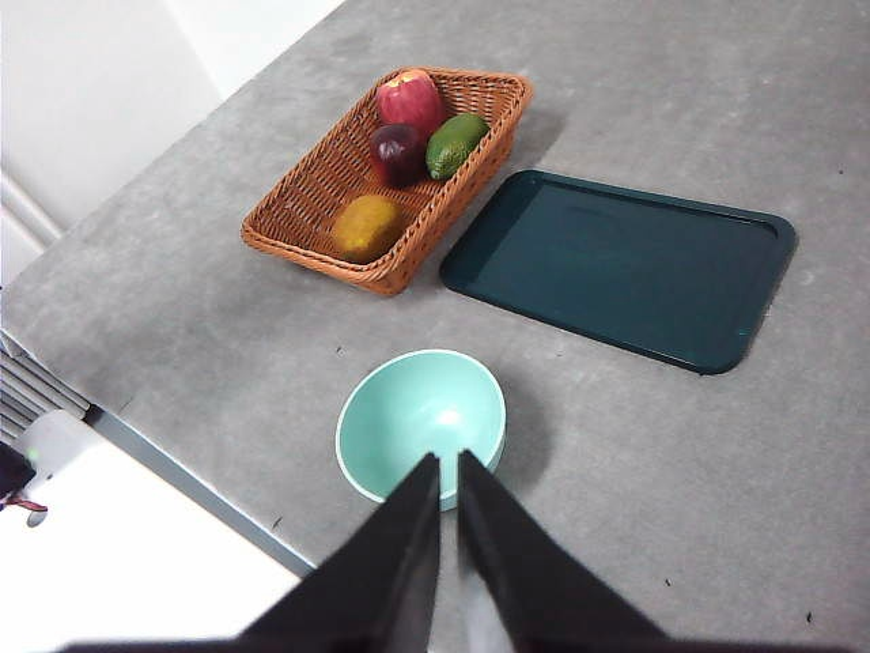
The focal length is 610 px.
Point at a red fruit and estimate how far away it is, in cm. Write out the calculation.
Position in the image: (409, 101)
Opposite edges: (395, 78), (424, 136)
Apparent span = sqrt((424 - 395)^2 + (136 - 78)^2) = 65 px
Actual span ≈ 7.0 cm
Distance from the camera = focal length * actual span / apparent span = 610 * 7.0 / 65 = 65.7 cm
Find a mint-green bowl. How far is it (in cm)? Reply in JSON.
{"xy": [432, 400], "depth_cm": 45.7}
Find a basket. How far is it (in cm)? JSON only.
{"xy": [291, 221], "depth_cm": 62.3}
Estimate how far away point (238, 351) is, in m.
0.579
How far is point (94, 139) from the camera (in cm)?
139.6
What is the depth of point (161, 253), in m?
0.709
